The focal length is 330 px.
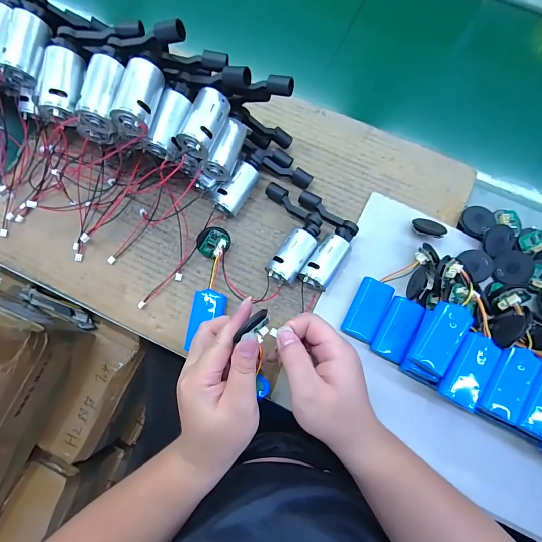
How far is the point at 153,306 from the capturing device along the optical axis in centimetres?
38.2

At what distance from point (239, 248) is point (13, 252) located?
273 mm

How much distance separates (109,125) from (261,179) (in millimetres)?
174

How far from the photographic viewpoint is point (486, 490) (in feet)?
1.090

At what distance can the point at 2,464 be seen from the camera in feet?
1.628

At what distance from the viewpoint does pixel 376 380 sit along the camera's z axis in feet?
1.196

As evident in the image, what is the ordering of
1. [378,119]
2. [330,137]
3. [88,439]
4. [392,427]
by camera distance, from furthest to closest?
1. [378,119]
2. [88,439]
3. [330,137]
4. [392,427]

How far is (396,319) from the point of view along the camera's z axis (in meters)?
0.362

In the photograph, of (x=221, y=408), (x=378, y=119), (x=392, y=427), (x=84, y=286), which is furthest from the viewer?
(x=378, y=119)

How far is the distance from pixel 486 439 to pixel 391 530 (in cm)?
14.6

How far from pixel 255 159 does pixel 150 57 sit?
14.1 centimetres

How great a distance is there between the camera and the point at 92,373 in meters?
0.619

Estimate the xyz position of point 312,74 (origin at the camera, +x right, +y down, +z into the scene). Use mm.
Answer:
(110, -516, 912)

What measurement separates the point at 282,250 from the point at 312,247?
3.5 centimetres

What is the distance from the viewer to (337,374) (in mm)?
264

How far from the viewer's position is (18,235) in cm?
40.5

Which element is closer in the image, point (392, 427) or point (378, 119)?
point (392, 427)

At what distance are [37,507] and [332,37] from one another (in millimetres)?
1165

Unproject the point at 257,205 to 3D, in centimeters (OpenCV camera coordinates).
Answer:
(-1.7, -8.0, 41.6)

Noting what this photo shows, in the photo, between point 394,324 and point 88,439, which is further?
point 88,439

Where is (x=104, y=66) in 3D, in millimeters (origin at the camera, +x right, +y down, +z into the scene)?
(-155, -190, 318)

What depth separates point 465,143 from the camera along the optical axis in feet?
2.699

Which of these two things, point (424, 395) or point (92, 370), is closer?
point (424, 395)
